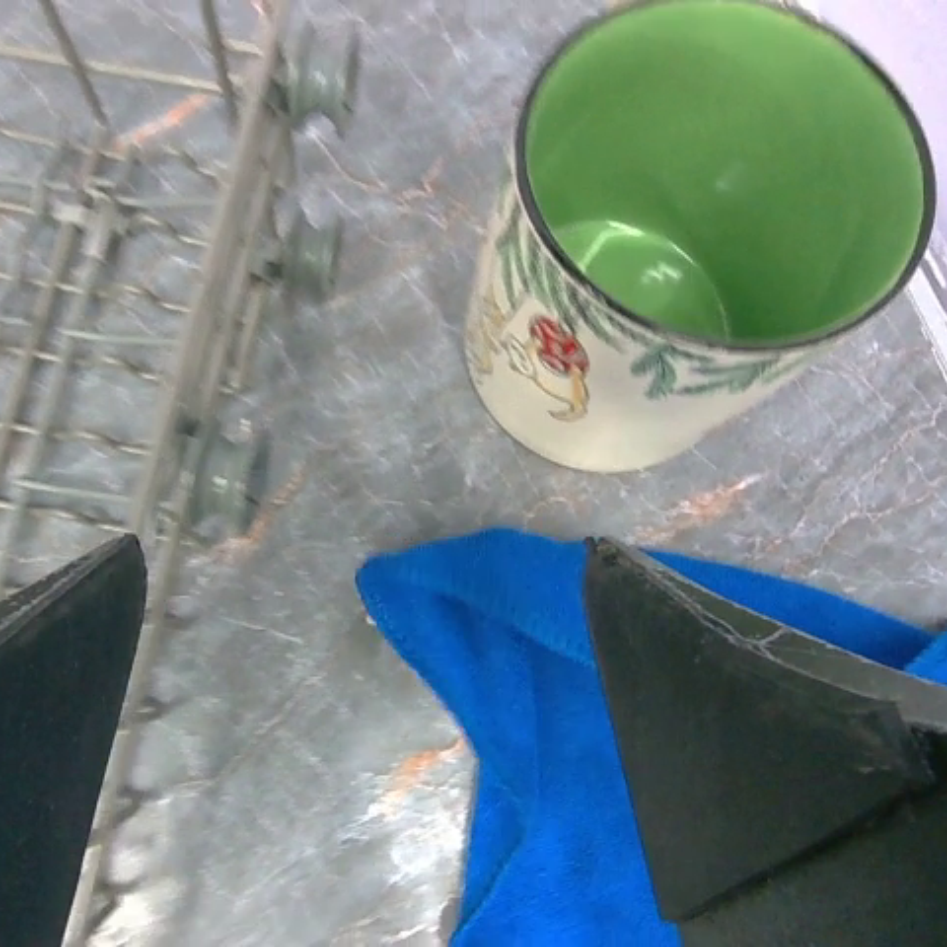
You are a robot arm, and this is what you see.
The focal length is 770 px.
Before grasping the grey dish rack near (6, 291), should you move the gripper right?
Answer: nope
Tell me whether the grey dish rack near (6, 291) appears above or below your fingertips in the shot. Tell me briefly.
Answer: The grey dish rack near (6, 291) appears above the fingertips in the shot.
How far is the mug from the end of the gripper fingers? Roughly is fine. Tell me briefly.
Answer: About 183 millimetres from the mug.
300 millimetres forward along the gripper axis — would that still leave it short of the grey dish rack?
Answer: nope
